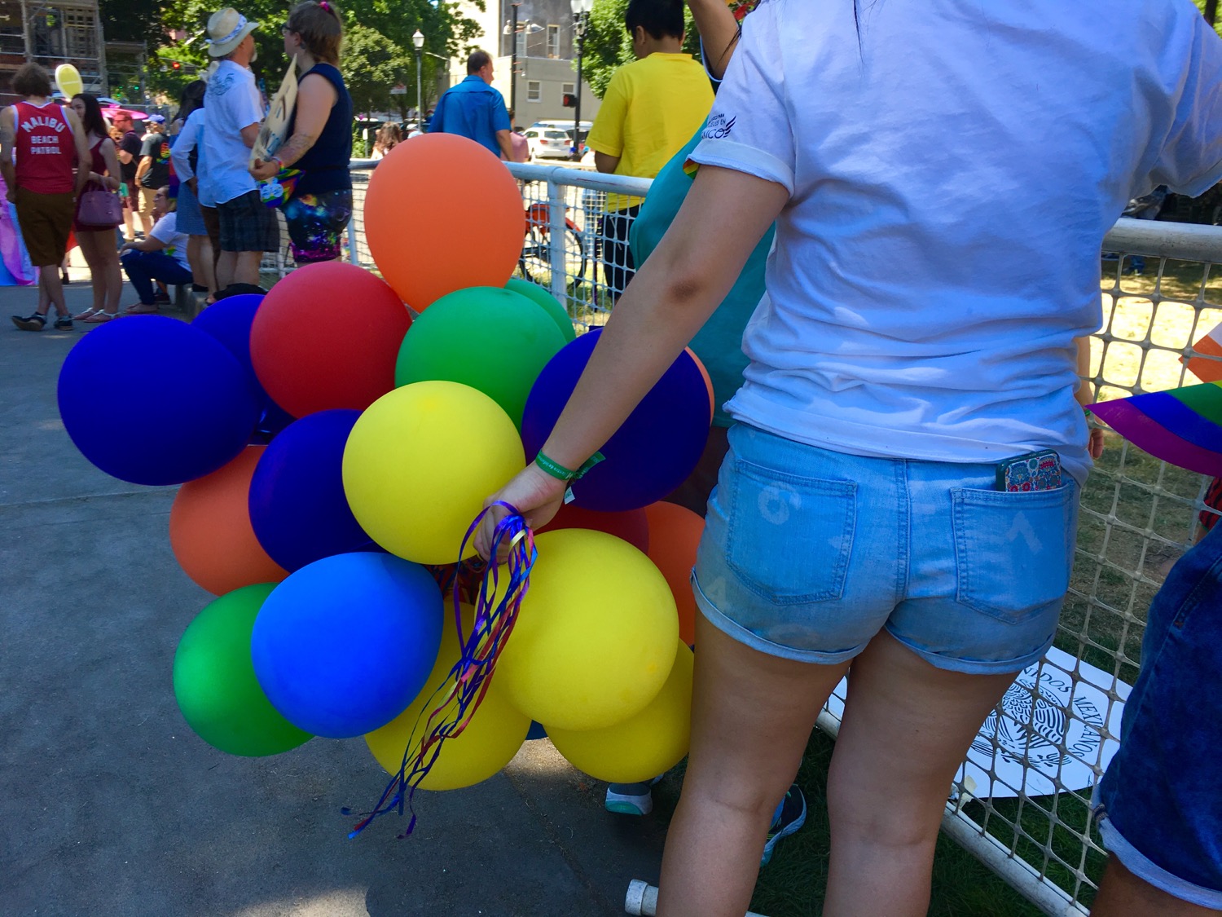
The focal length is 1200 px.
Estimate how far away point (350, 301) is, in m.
1.573
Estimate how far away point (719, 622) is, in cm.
124.3
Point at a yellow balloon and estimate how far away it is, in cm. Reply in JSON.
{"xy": [589, 633], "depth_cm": 128.2}
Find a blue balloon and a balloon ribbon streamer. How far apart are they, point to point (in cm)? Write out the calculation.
Blue balloon: at (156, 401), depth ≈ 146.5 cm
Balloon ribbon streamer: at (468, 662), depth ≈ 128.4 cm
Gap in the image plane ≈ 49.6 cm
Depth gap = 146.5 - 128.4 = 18.1 cm
Straight-line distance = √(gap in the image plane² + depth gap²) = √(49.6² + 18.1²) = 52.8 cm
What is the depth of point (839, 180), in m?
1.133
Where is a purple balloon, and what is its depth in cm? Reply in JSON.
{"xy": [635, 442], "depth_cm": 137.1}
